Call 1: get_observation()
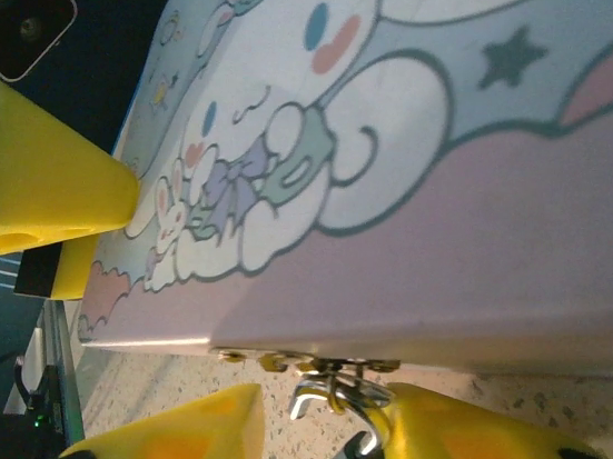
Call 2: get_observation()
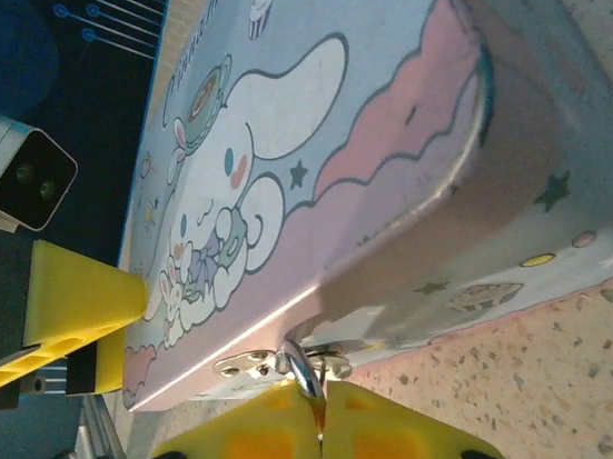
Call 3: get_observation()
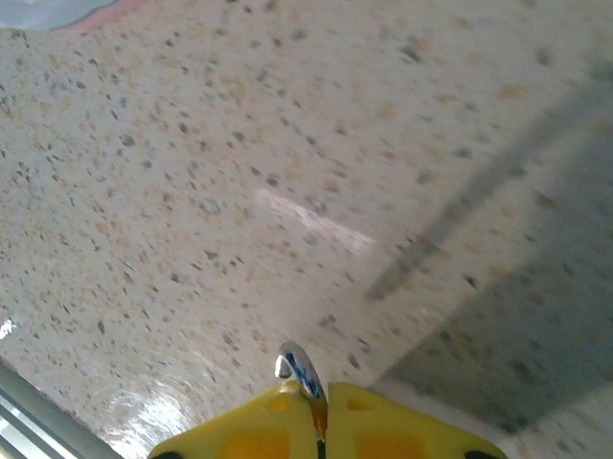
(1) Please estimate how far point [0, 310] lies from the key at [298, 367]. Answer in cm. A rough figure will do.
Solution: Roughly 17 centimetres.
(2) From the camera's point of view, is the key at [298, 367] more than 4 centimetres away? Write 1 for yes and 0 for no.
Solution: 1
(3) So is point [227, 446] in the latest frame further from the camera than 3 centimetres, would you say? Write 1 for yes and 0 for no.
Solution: 1
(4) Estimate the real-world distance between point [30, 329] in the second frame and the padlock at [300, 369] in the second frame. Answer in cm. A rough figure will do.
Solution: Roughly 10 centimetres.
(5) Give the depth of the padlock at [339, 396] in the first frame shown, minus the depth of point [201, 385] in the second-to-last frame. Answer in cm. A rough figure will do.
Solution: -4 centimetres.
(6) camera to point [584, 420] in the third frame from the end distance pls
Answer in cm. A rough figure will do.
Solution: Roughly 9 centimetres.
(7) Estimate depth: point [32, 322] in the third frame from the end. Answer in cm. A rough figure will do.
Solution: Roughly 66 centimetres.
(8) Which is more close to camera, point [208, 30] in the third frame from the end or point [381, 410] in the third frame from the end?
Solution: Point [381, 410] in the third frame from the end.
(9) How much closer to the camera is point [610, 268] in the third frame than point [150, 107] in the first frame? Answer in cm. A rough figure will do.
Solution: 7 centimetres.
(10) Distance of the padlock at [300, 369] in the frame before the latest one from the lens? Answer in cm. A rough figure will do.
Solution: Roughly 9 centimetres.
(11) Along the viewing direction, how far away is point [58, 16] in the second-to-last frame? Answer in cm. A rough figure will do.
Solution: Roughly 65 centimetres.
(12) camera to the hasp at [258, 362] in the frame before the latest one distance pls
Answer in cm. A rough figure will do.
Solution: Roughly 11 centimetres.
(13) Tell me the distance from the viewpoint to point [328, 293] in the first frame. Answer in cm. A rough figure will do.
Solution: Roughly 5 centimetres.
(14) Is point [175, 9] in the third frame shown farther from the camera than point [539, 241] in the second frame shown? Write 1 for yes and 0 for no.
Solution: 1
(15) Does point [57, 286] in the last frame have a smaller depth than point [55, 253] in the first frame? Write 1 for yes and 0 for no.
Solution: 1
